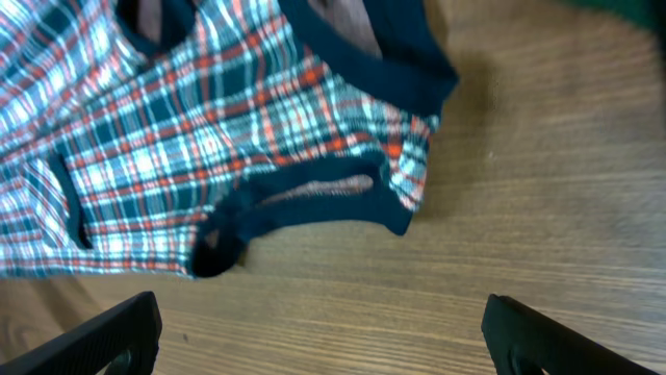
<question>How much higher or lower than the tool line is the plaid located at [236, 108], as seen by the wrist camera?
1: up by 0.027 metres 2: down by 0.027 metres</question>
<answer>1</answer>
<question>Would the gripper have to move left or right to meet the navy-trimmed armhole located at [56, 160]?
1: right 2: left</question>
<answer>2</answer>
<question>How far off is the navy-trimmed armhole located at [56, 160] from whoever took this picture?
1: 0.361 metres 2: 0.526 metres</question>
<answer>1</answer>
<question>Still short of the plaid located at [236, 108] after the jaws advance 0.1 metres straight ahead?
1: No 2: Yes</question>
<answer>2</answer>
<question>left or right for the plaid located at [236, 108]
1: right 2: left</question>
<answer>2</answer>
